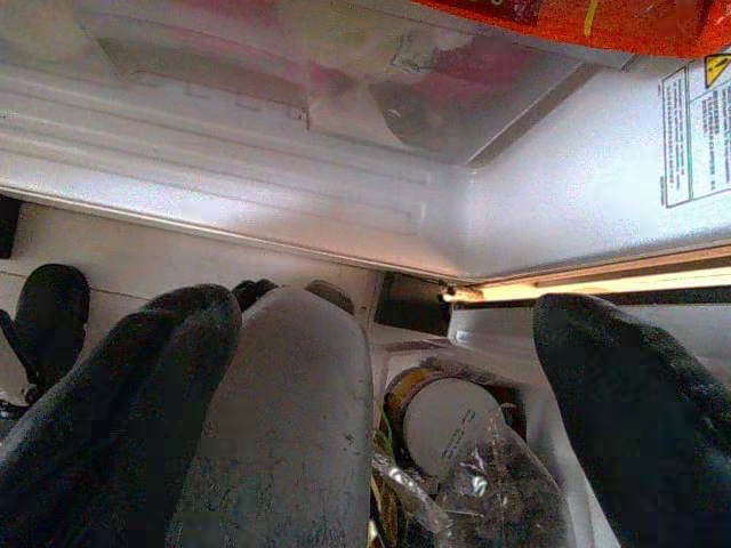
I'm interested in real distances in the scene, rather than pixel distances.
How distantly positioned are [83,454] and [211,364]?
0.034 metres

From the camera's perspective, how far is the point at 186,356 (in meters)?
0.077

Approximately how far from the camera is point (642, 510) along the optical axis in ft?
0.233

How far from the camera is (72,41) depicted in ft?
1.144

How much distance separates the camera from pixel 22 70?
0.382 m

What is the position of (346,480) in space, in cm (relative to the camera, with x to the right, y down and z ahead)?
(-0.4, 4.9, 10.6)

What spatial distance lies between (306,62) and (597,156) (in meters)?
0.217

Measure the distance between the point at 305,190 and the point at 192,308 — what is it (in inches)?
14.74

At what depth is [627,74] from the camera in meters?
0.242

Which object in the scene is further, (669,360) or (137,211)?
(137,211)

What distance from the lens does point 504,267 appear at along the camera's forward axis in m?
0.399

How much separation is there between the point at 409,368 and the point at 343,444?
0.363 m

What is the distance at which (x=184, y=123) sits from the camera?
17.04 inches

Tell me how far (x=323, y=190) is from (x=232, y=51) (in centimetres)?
14.5

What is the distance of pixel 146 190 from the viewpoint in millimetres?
441

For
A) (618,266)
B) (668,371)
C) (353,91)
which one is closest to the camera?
(668,371)

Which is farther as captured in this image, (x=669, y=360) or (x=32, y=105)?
(x=32, y=105)

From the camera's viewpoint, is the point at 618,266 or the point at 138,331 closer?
the point at 138,331

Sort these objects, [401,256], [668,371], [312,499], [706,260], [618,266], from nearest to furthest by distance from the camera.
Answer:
[668,371], [312,499], [706,260], [618,266], [401,256]

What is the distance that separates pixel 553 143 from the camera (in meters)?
0.323

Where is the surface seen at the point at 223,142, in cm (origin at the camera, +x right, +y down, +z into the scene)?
(-13.4, -12.1, 43.8)

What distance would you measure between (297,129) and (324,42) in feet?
0.421

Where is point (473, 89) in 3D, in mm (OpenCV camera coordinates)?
(78, -128, 329)
